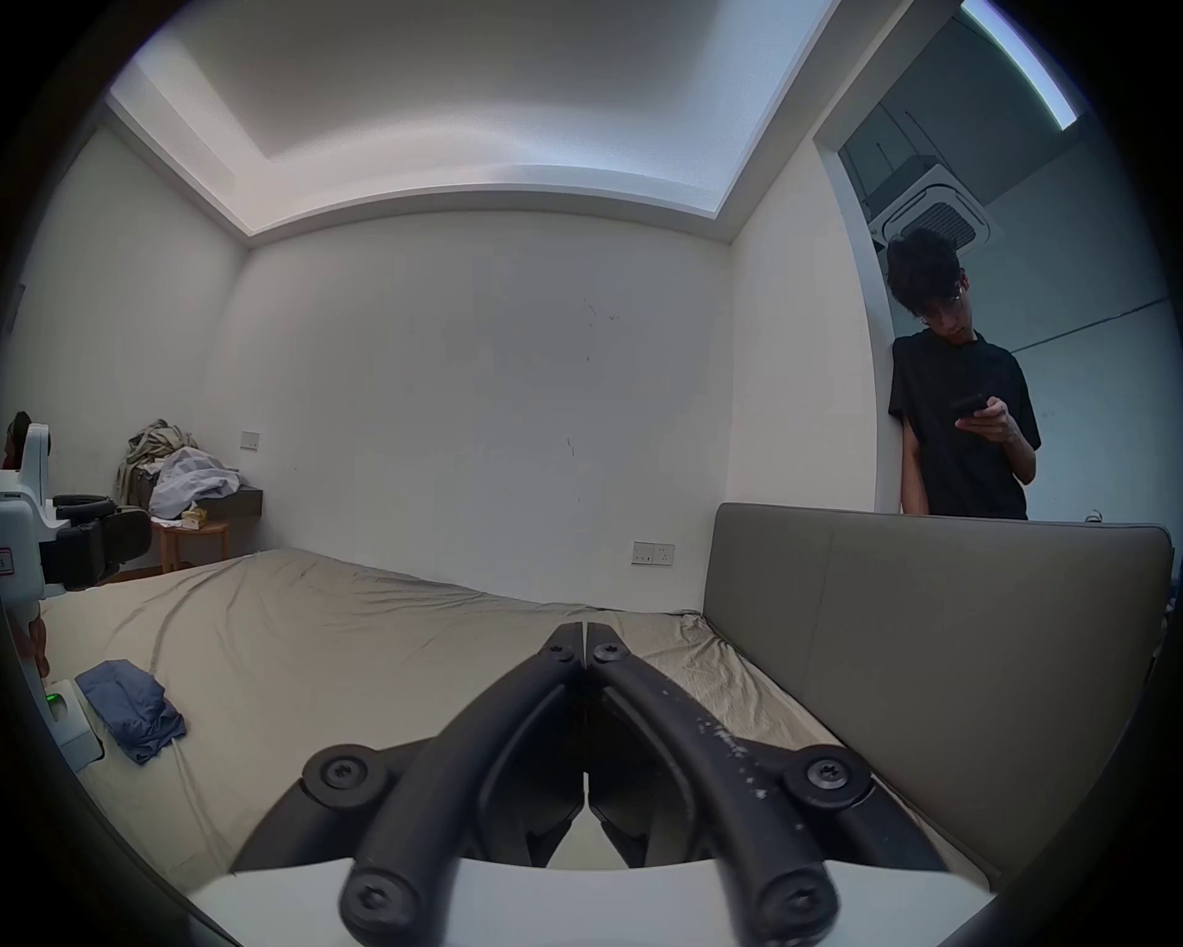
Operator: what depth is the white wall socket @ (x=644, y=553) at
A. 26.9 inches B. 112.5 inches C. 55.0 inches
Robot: C.
